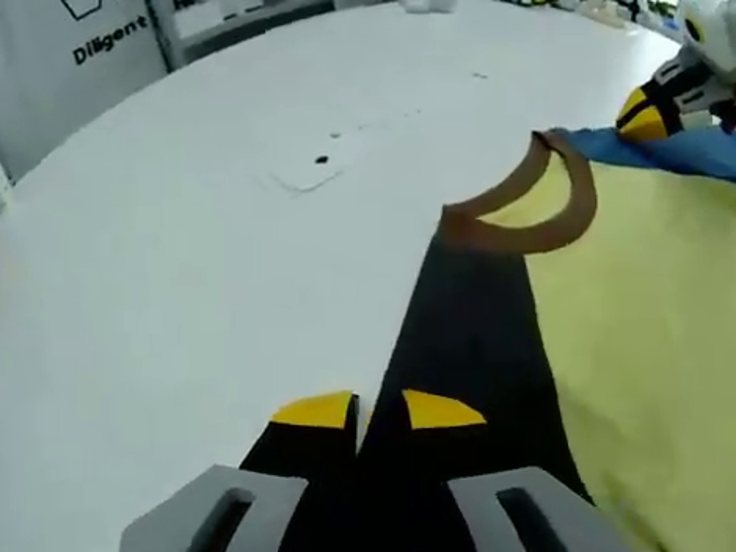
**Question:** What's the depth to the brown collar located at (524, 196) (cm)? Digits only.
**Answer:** 19.1

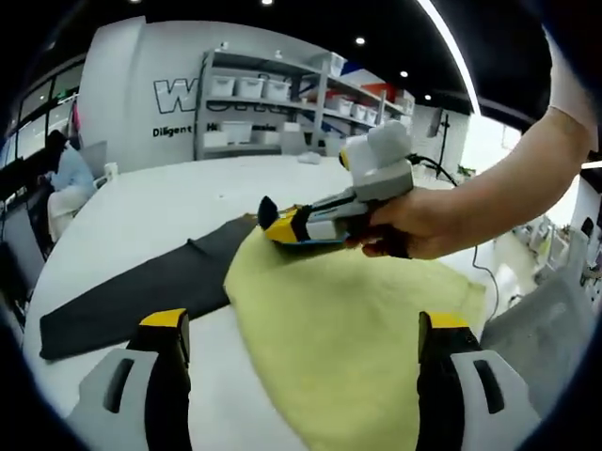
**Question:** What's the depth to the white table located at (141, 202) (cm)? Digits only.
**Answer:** 39.5

